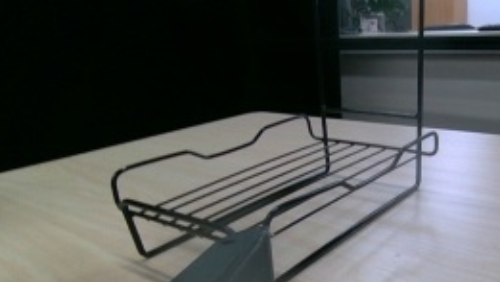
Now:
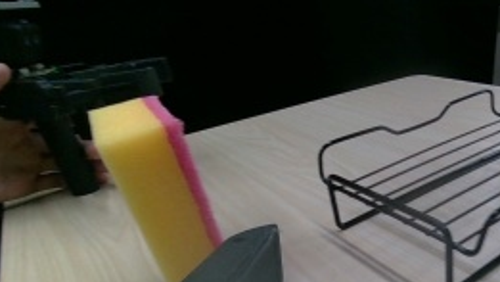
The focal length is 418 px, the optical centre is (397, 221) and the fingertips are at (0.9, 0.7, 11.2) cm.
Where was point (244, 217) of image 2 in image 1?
[26, 261]
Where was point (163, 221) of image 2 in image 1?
out of view
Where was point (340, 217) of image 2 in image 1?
[143, 246]
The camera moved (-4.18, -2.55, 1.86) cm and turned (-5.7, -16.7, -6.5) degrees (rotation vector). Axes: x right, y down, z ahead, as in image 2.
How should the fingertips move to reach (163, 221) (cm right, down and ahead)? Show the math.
In image 1: out of view, so can't triangulate
Depth by eye ≈ 17.9 cm
Right of the camera = (x - centre x) · depth / focal length = (163 - 397) · 17.9 / 418 = -10.0 cm
Down from the camera = (y - centre y) · depth / focal length = (221 - 221) · 17.9 / 418 = 0.0 cm
From the fingertips = (right, down, depth) - fingertips = (-10.0, 0.0, 17.9) - (0.9, 0.7, 11.2) = (-10.9, -0.7, 6.7) cm
Would the fingertips close on that exact spot? no
